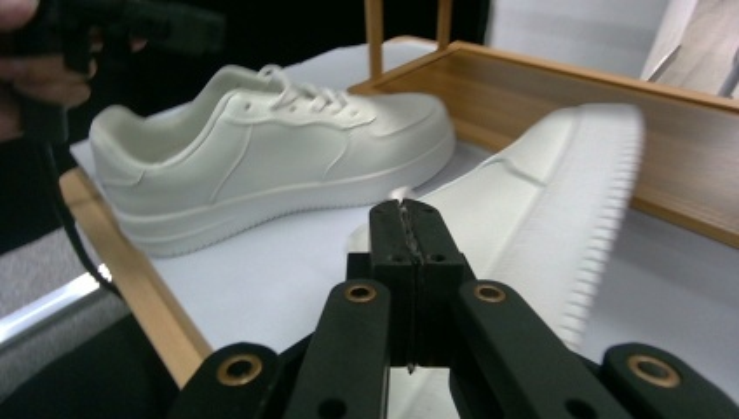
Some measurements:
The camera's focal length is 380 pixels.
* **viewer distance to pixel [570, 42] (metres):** 1.68
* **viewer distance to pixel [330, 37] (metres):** 1.38
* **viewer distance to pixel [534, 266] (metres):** 0.14
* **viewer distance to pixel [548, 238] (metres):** 0.15
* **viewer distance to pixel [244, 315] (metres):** 0.24
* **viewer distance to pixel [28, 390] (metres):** 0.29
